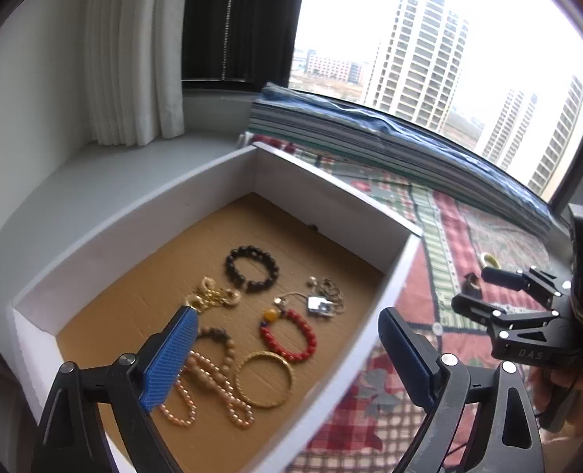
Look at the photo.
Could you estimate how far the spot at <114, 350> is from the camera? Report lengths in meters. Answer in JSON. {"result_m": 0.217}
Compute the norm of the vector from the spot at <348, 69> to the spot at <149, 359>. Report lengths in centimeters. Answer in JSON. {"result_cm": 81.0}
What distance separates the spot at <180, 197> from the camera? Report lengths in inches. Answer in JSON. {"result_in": 12.6}
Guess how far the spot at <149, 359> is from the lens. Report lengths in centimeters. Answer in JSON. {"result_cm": 6.7}
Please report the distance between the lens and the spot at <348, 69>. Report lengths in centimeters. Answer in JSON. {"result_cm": 59.9}
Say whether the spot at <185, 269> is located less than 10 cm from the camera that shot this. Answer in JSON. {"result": false}
